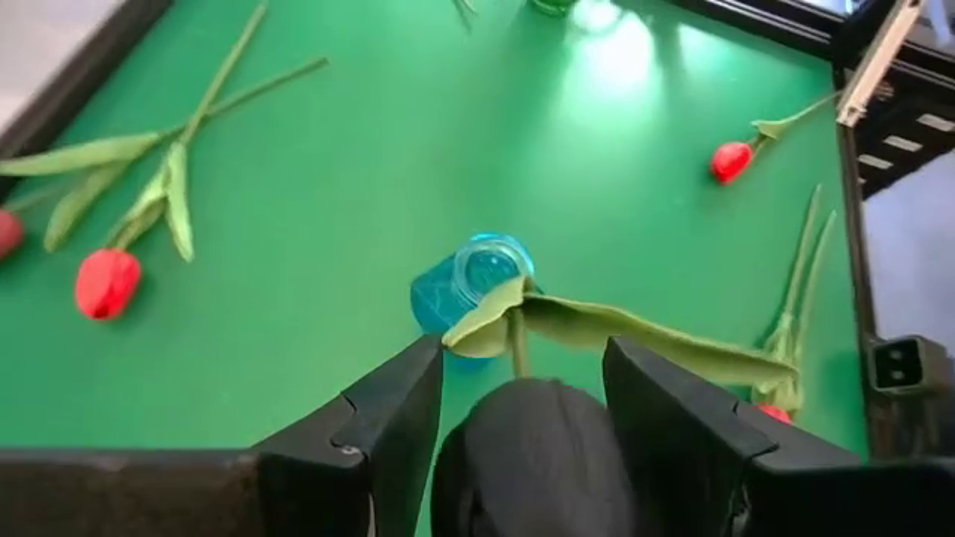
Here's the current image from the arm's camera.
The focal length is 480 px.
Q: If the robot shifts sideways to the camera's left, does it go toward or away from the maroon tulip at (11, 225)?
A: toward
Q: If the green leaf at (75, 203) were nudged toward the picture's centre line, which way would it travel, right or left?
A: right
